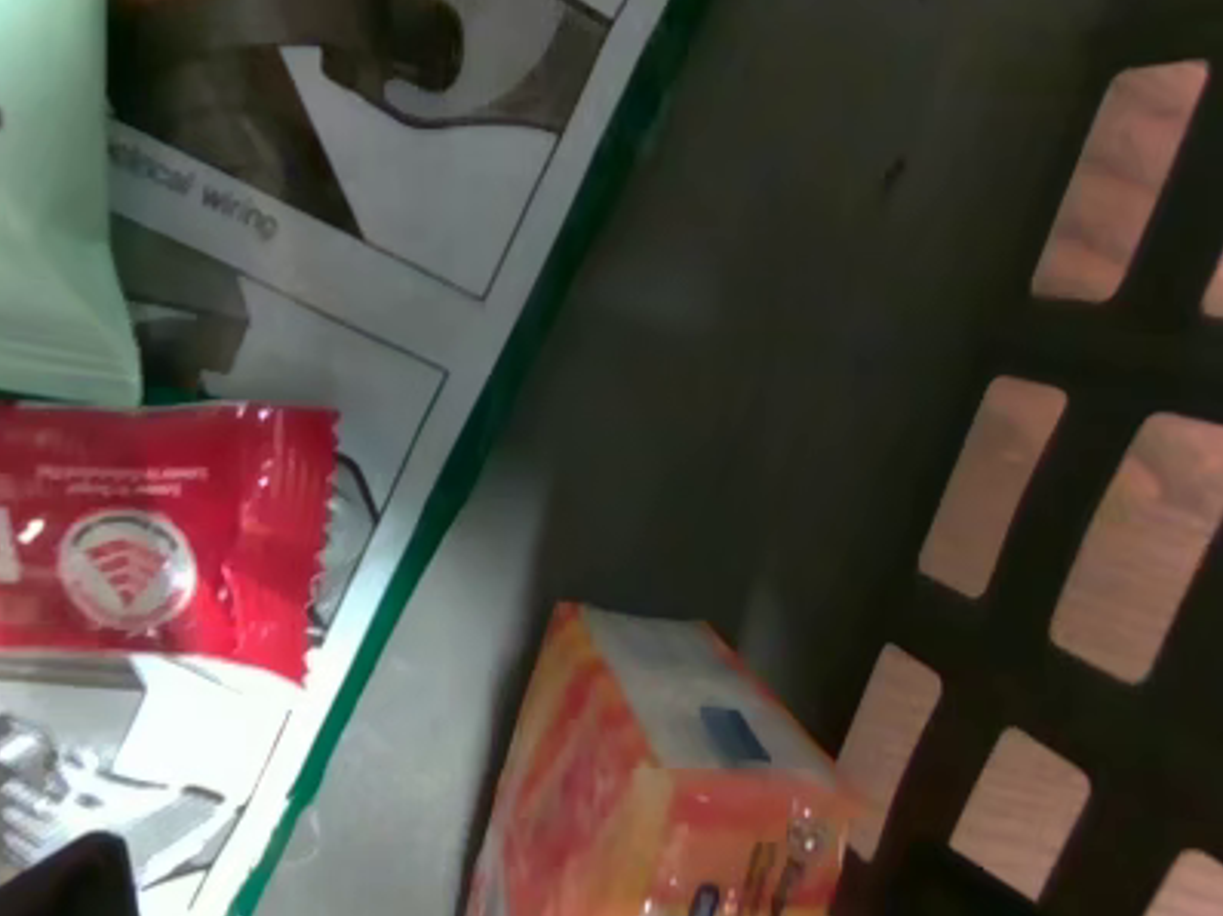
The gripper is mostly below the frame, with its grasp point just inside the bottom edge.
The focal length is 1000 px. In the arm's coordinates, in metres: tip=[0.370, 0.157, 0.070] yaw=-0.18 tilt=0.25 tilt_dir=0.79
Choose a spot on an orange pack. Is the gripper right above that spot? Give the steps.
Orange pack: pixel (665, 840)
Where the gripper would land: (439, 673)
Offset right in the image ≈ 0.019 m
Offset up in the image ≈ 0.000 m
Image right, in the arm's axes = (cos(yaw), sin(yaw)) = (cos(-0.18), sin(-0.18)) = (0.984, -0.179)
Image up, in the arm's axes = (-sin(yaw), cos(yaw)) = (0.179, 0.984)
Move = offset right × image right + offset up × image up = 0.019 × (0.984, -0.179) + 0.000 × (0.179, 0.984) = (0.019, -0.003) m
Goal = tip + move = (0.370, 0.157) + (0.019, -0.003) = (0.389, 0.154) m
Length of the move = √(0.019² + (-0.003)²) = 0.019 m
Lined up (within 0.02 m)? 0.019 < 0.02, so yes
